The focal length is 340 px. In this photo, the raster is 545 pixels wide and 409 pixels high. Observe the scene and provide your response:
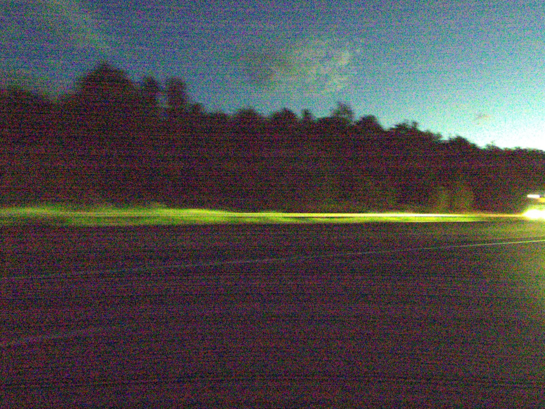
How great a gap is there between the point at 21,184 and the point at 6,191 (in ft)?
23.2

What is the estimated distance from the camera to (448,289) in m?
6.00

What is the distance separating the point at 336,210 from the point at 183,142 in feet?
77.2

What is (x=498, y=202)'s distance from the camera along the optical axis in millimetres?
70860

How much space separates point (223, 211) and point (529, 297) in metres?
24.7

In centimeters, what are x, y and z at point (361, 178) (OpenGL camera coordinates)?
(1492, 423, -5530)

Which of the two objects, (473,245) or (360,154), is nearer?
(473,245)

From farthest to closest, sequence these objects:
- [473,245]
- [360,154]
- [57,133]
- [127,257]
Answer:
[360,154] > [57,133] > [473,245] > [127,257]

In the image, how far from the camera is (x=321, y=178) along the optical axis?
130 feet

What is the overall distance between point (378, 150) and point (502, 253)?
52.5 meters

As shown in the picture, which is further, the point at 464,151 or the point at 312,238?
the point at 464,151

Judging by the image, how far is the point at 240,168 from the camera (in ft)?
163

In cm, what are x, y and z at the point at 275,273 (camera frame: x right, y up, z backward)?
(7, -143, -726)

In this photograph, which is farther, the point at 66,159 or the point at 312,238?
the point at 66,159

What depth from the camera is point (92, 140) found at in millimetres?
44605

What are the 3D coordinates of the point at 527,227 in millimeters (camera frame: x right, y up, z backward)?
(13939, -1186, -17739)

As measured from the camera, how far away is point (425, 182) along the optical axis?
6352 centimetres

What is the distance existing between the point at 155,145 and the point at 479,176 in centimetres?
7083

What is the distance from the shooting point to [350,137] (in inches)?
2579

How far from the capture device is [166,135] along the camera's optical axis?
151 ft

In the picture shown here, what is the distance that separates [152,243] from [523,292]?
8.35 meters

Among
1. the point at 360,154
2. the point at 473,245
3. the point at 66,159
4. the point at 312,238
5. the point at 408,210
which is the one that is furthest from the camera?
the point at 360,154

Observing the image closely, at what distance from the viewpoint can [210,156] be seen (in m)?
50.4
